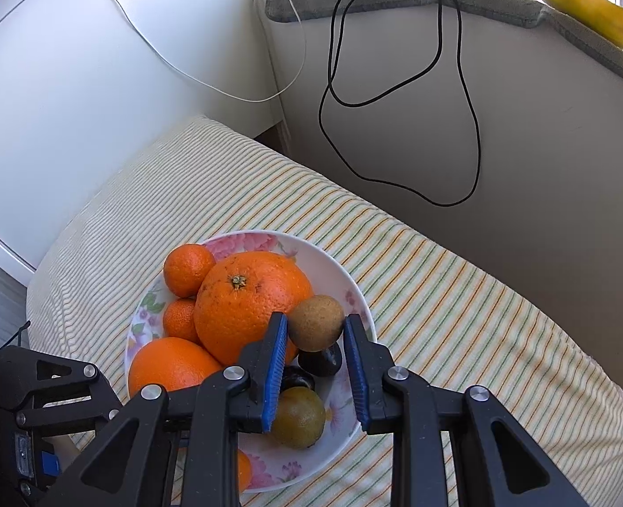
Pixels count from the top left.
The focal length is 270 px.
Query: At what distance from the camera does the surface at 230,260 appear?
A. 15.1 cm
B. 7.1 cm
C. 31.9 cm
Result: A.
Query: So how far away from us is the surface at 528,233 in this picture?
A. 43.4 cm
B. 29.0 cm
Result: B.
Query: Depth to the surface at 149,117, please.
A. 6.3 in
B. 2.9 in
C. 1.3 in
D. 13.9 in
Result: D.
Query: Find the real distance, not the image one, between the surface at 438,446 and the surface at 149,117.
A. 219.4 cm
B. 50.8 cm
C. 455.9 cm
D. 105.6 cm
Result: B.
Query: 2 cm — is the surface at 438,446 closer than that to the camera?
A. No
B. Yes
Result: A.
